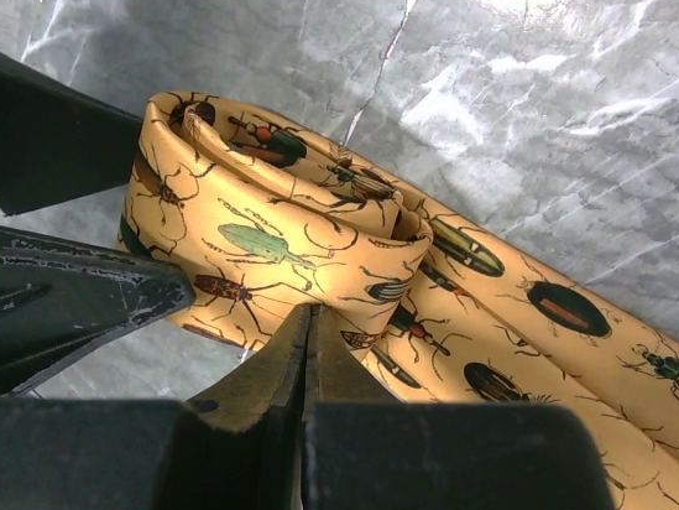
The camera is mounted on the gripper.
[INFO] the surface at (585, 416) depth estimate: 0.142 m
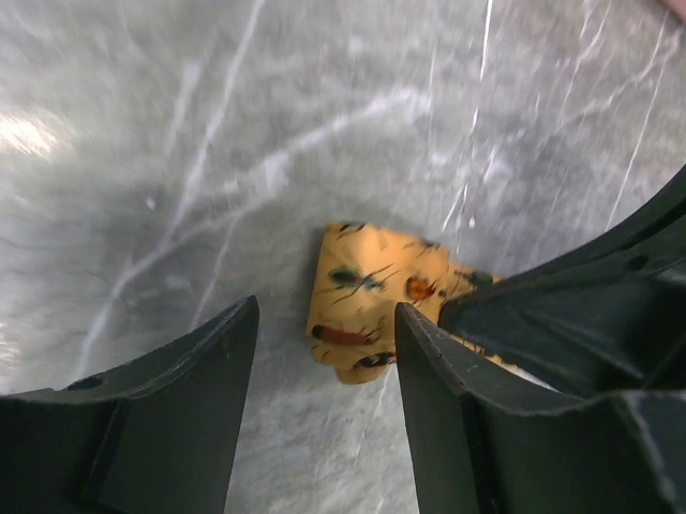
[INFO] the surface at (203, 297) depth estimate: 0.157 m
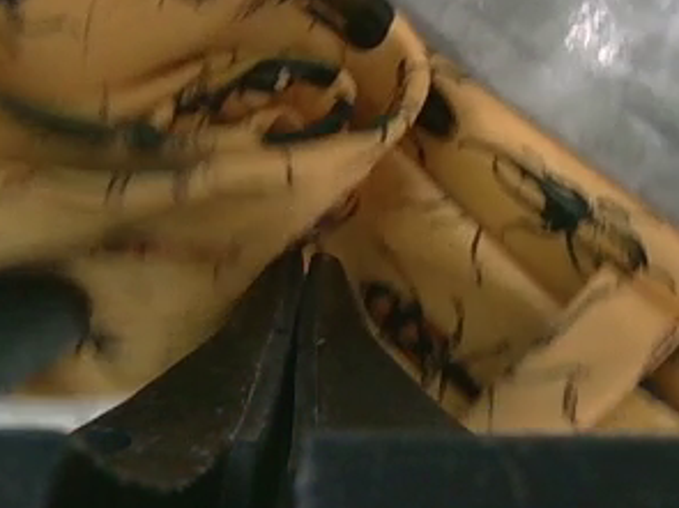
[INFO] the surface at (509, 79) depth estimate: 0.131 m
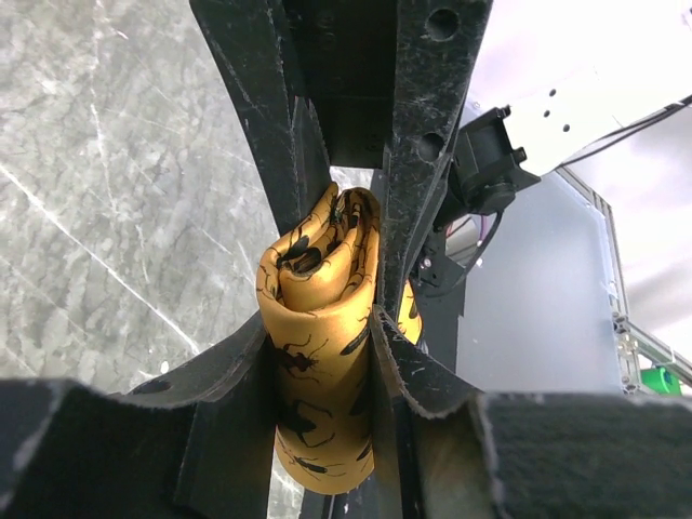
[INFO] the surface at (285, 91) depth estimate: 0.114 m
